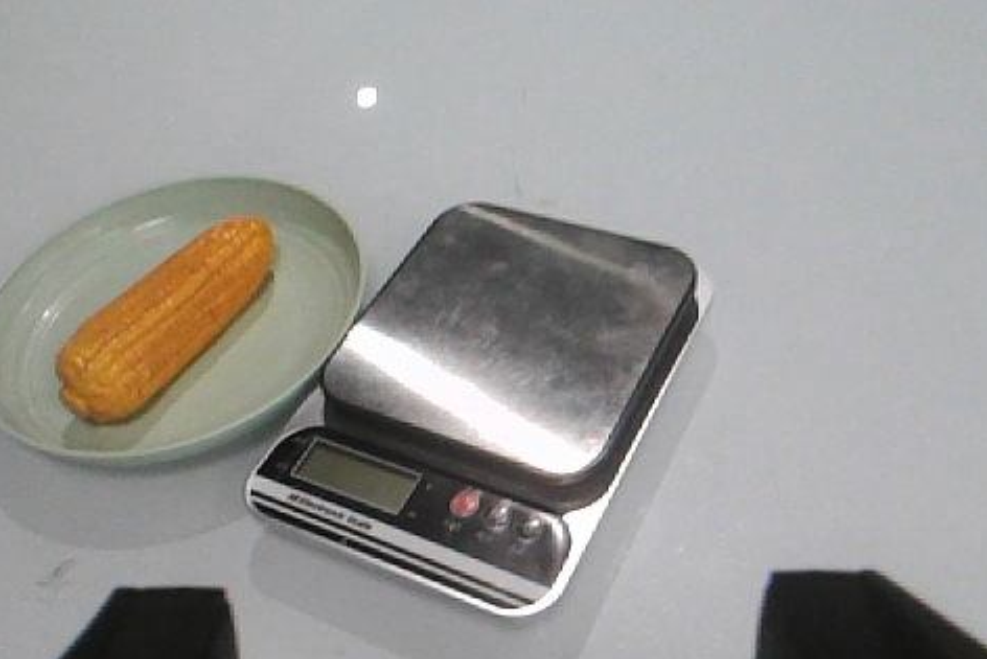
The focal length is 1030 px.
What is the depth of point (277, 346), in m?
0.515
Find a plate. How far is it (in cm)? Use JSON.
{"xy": [254, 375], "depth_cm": 50.2}
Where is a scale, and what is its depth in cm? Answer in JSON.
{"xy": [458, 450], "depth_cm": 42.1}
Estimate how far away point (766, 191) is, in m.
0.563
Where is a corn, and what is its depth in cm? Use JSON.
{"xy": [151, 333], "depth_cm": 48.4}
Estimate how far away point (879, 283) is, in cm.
50.6
